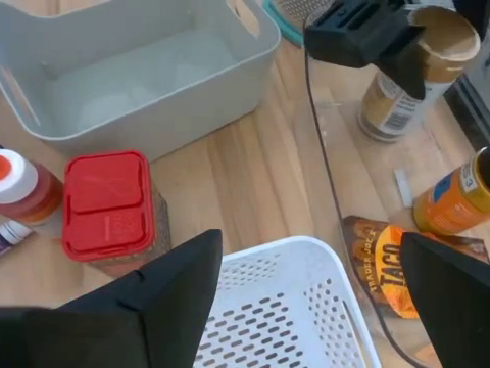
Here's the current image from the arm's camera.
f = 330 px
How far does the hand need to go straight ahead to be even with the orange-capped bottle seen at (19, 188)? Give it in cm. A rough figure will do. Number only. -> 7
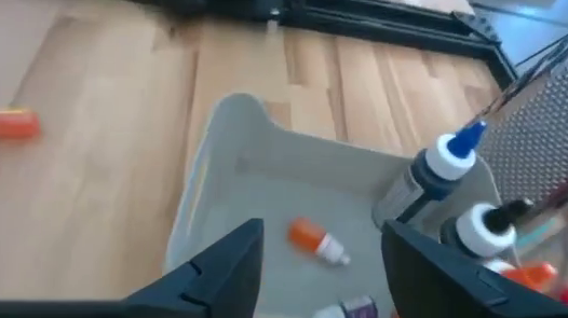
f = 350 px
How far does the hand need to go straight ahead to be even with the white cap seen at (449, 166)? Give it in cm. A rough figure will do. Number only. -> 11
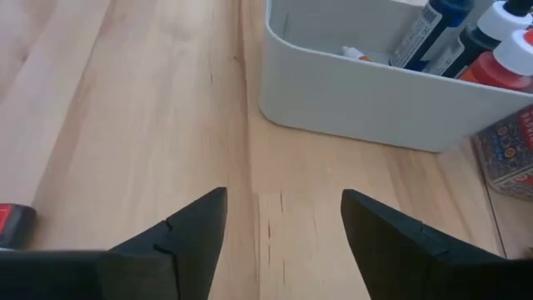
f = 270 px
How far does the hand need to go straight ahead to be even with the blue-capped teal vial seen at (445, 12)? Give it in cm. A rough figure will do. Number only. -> 15
